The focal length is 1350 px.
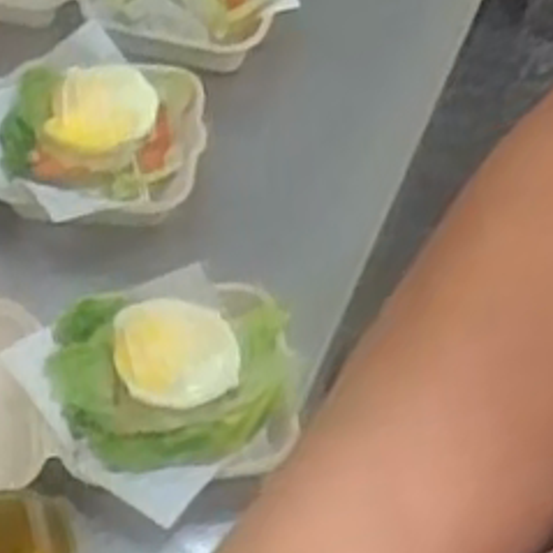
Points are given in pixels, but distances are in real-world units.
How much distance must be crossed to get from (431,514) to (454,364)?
0.048 m

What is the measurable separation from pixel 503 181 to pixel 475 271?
0.039 m

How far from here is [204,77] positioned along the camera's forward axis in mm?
1035

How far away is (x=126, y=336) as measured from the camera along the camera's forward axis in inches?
31.35

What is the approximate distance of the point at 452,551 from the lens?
33.6cm

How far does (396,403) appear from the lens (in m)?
0.353

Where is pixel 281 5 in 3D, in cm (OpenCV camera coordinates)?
(0.2, -20.5, 106.4)

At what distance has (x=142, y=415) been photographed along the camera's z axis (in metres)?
0.796

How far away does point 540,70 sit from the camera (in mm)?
2306

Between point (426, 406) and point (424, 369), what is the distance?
0.043 feet

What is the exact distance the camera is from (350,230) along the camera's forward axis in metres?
1.096

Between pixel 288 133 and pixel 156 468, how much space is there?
0.377 metres

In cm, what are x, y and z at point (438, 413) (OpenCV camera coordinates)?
(4.2, 3.5, 35.0)

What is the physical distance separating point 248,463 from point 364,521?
0.468 metres

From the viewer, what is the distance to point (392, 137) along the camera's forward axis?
112.0 centimetres

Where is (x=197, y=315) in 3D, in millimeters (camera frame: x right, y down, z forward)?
(-48, 24, 831)

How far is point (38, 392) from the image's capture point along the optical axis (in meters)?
0.810
